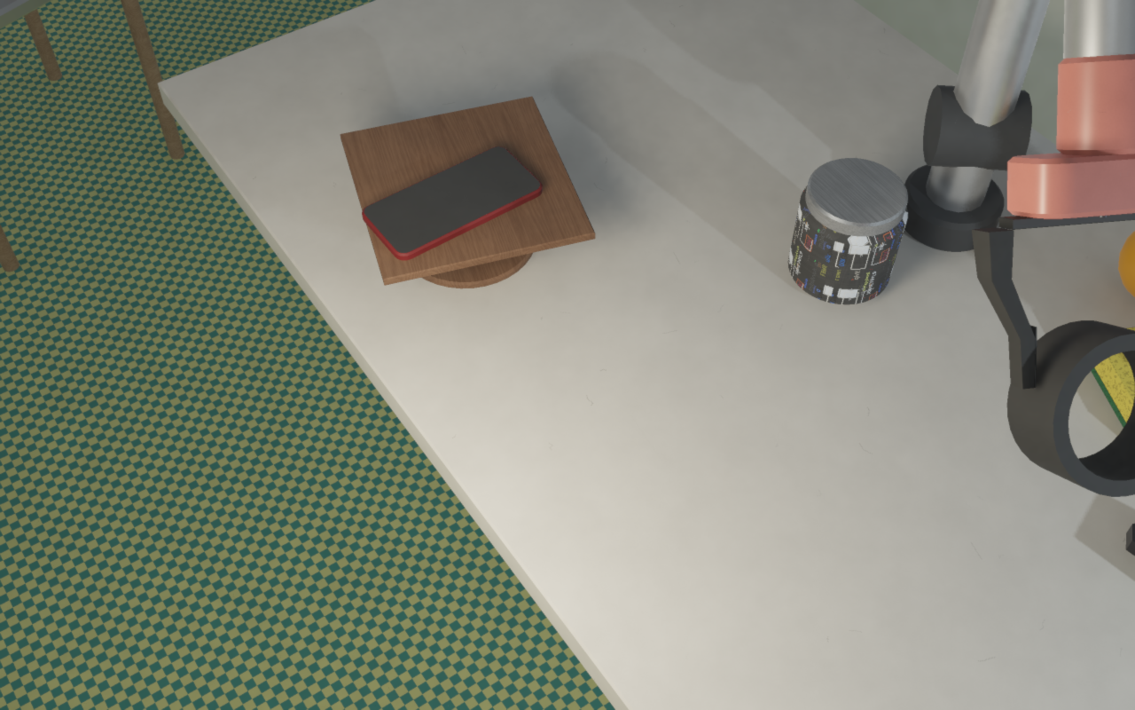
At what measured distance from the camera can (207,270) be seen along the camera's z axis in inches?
87.81

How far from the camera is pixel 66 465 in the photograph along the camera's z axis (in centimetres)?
196.4

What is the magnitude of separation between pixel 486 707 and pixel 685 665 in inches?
35.64

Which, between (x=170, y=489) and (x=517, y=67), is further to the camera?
(x=170, y=489)

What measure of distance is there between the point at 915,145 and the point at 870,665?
1.822ft

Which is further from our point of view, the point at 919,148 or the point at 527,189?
the point at 919,148

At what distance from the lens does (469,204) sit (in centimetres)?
104.7

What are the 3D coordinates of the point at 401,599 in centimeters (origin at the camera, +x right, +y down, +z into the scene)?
(-24.1, 35.3, 181.7)

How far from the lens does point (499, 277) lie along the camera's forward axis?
1092 mm

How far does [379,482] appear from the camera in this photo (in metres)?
1.946

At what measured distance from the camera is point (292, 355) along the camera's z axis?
2107mm

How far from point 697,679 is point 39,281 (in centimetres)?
172.7

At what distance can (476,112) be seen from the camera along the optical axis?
113.5 centimetres

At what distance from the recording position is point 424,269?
101.1cm

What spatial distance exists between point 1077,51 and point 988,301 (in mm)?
425

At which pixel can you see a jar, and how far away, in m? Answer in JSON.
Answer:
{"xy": [848, 231], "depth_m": 1.013}

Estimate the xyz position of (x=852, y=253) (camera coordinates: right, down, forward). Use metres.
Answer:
(0.233, -0.083, 1.026)

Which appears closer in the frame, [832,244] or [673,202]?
[832,244]
